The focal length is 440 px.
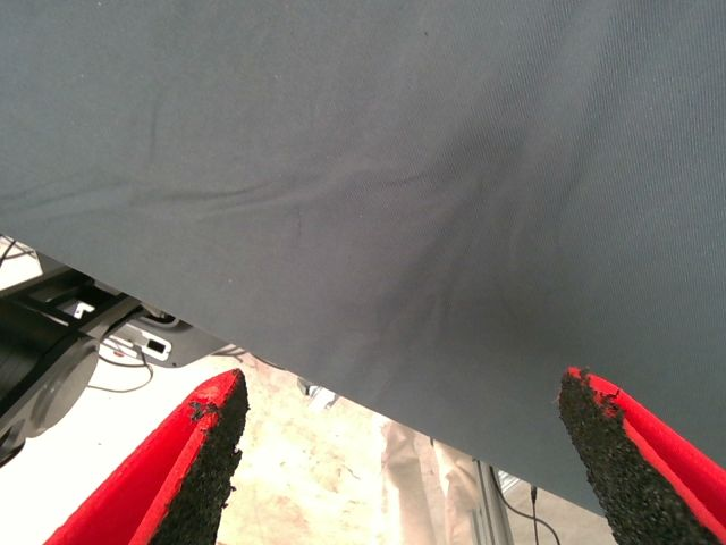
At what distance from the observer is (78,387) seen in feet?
1.747

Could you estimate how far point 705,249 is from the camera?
0.208 m

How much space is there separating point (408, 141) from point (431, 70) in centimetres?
3.0

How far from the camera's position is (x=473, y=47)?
176mm

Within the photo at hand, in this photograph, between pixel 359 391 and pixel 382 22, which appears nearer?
pixel 382 22

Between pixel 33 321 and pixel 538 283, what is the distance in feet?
1.786

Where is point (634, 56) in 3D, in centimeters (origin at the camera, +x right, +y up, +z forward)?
(10.8, 9.0, 17.3)

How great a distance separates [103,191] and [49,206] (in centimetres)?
3.2

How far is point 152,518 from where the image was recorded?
6.1cm

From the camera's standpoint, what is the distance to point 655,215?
20.2cm

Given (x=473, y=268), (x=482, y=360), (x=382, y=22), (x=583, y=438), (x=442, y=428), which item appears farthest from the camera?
(x=442, y=428)

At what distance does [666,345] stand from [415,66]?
0.196 meters

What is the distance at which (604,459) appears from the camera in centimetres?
8.1

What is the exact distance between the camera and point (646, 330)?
23.1 centimetres

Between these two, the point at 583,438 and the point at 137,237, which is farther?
the point at 137,237

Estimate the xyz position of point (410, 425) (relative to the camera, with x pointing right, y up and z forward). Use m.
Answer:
(0.027, -0.091, 0.274)

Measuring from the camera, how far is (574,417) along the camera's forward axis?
91mm

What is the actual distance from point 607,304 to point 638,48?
11.9 centimetres

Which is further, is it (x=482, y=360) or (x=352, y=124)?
(x=482, y=360)

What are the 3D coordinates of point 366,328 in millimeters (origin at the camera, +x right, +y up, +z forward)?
(0, -27, 243)

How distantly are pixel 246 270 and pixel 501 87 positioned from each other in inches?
5.89

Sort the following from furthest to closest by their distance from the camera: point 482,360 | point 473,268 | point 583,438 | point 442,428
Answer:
1. point 442,428
2. point 482,360
3. point 473,268
4. point 583,438

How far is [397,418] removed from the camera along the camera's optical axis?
0.895 ft
